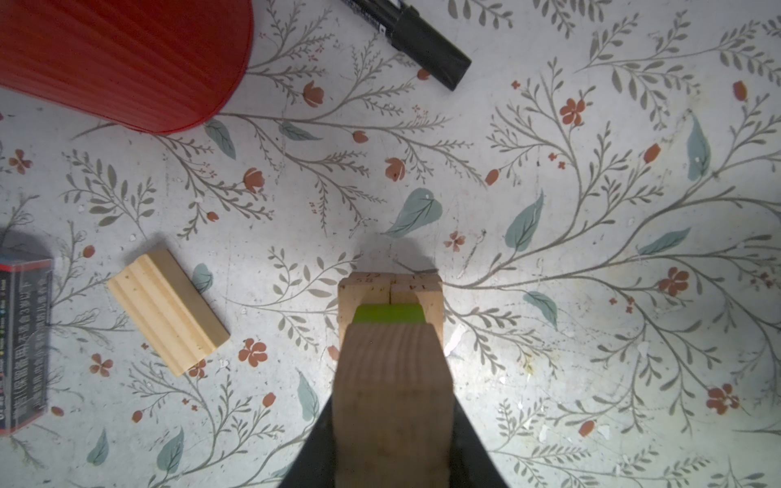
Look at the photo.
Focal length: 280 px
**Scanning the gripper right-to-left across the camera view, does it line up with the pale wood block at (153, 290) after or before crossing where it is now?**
after

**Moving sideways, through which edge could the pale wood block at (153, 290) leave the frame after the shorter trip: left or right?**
left

